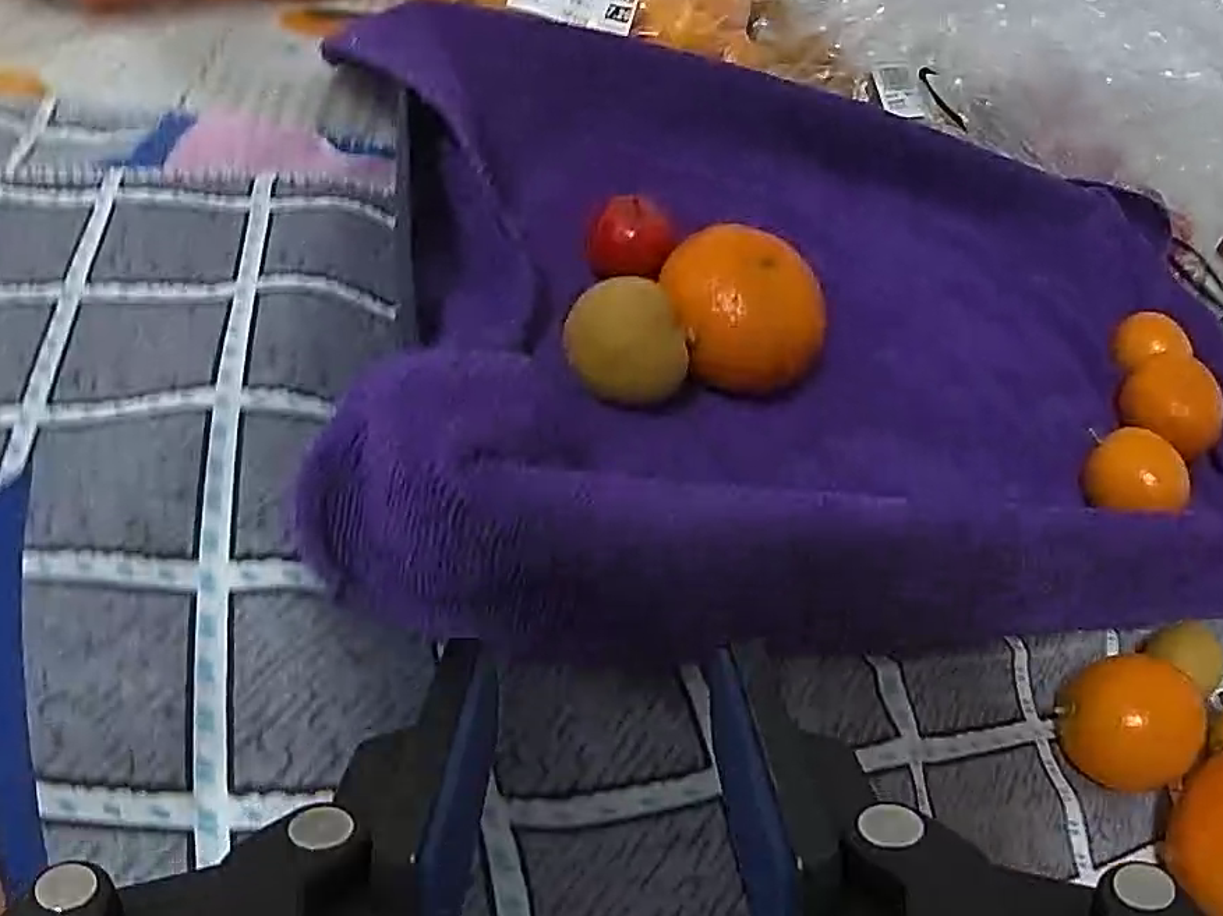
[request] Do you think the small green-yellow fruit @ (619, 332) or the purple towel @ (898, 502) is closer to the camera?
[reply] The purple towel.
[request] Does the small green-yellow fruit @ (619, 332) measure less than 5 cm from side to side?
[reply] Yes.
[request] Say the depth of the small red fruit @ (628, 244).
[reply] ~21.0 cm.
